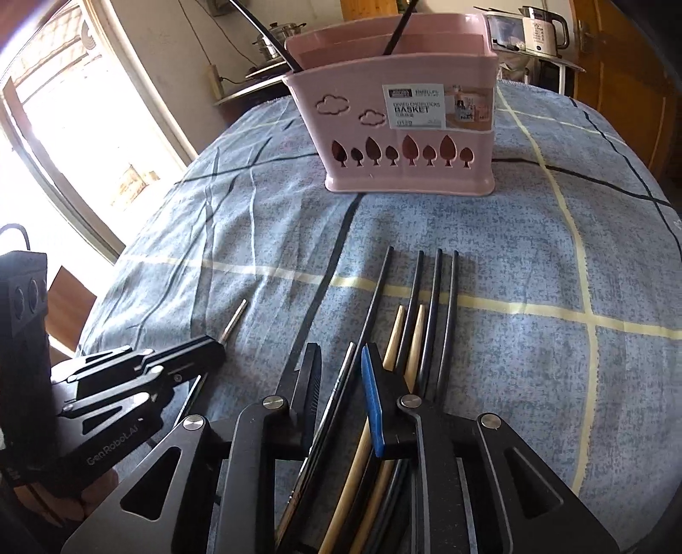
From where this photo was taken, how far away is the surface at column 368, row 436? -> 10.9 centimeters, roughly.
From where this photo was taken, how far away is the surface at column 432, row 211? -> 17.2 centimeters, roughly.
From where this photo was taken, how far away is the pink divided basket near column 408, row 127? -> 15.0 centimeters, roughly.
